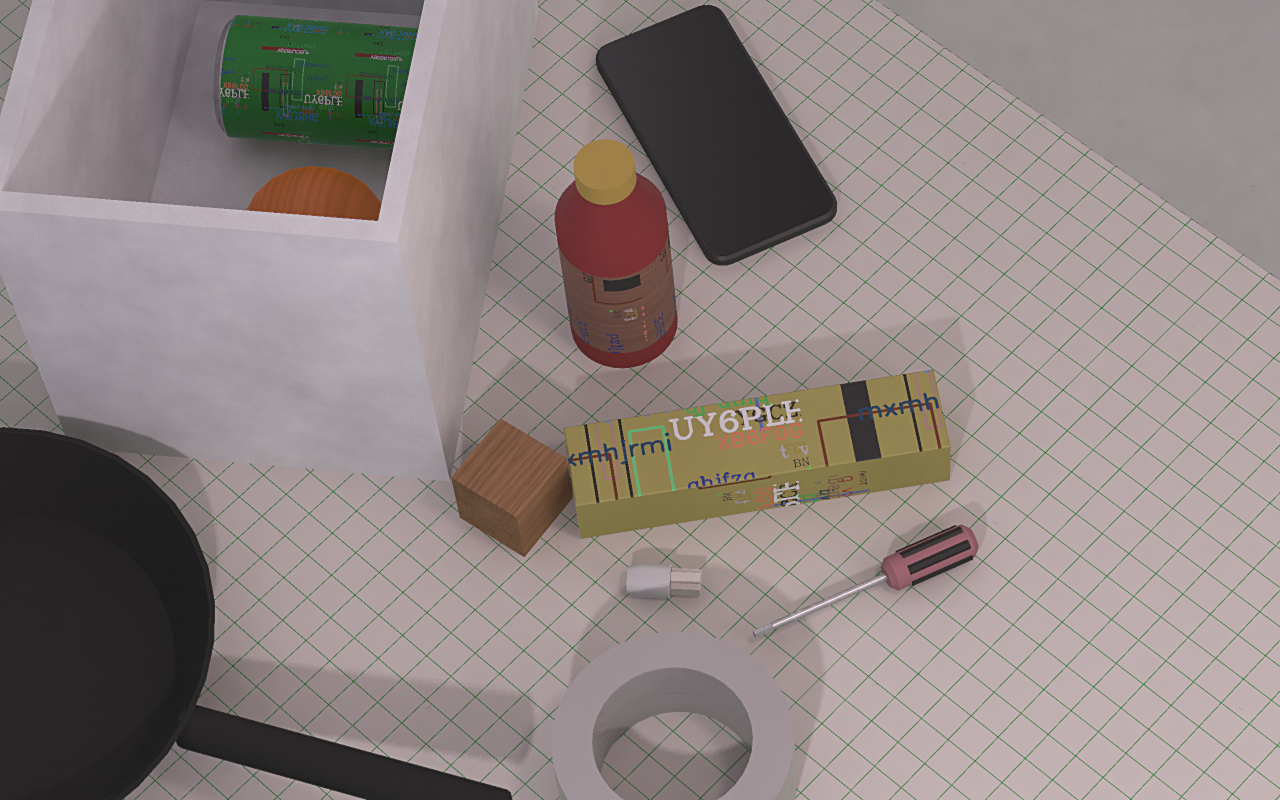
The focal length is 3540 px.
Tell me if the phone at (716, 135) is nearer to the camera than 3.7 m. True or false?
True
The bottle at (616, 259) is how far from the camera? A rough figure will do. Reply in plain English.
As far as I can tell, the bottle at (616, 259) is 1.7 m from the camera.
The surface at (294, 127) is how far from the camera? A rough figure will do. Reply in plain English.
The camera is separated from the surface at (294, 127) by 1.9 m.
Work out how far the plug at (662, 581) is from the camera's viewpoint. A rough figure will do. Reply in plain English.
From the viewpoint of this photo, the plug at (662, 581) is 1.7 m away.
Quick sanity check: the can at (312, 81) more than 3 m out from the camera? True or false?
False
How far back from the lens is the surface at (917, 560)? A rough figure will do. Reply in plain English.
The distance from the camera to the surface at (917, 560) is 1.7 m.
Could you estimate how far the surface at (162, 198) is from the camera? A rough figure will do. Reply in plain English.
The range from the camera to the surface at (162, 198) is 1.9 m.
